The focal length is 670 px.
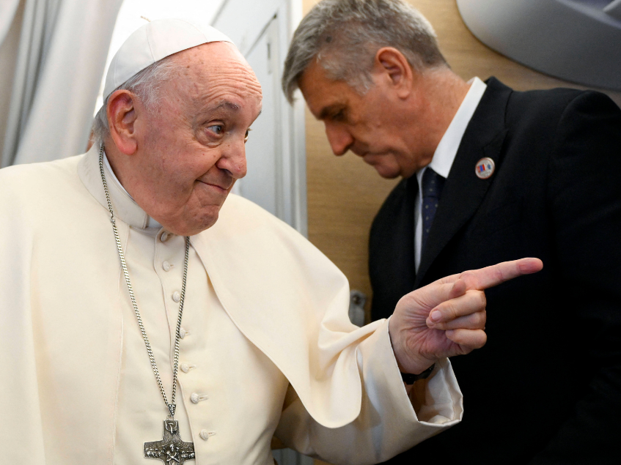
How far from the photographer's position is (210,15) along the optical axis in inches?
143

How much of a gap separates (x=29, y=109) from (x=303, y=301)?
124 centimetres

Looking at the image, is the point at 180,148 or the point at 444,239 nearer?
the point at 180,148

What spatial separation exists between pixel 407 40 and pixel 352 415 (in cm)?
135

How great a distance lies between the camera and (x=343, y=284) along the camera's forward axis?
1887 millimetres

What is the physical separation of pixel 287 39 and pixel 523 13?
901 mm

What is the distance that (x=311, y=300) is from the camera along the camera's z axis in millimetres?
1866

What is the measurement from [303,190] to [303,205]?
0.06 m

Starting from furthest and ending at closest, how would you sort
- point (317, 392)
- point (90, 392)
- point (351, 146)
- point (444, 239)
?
point (351, 146)
point (444, 239)
point (317, 392)
point (90, 392)

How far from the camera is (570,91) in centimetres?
204

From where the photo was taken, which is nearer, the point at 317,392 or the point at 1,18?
the point at 317,392

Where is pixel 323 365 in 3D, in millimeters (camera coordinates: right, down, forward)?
(33, 335, 1703)

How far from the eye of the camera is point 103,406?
1403 millimetres

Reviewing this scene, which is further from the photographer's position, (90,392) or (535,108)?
(535,108)

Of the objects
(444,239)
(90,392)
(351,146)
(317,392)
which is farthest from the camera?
(351,146)

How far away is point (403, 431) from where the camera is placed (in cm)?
155

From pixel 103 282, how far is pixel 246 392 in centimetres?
42

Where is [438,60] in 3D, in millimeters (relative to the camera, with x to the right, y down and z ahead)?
(448, -601, 2366)

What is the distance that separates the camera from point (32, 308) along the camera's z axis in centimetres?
143

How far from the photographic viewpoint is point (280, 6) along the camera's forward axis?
107 inches

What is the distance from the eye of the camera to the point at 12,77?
2368 millimetres

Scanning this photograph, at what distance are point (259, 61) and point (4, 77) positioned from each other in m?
1.12

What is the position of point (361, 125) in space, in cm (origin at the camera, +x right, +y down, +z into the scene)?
(17, -37, 233)
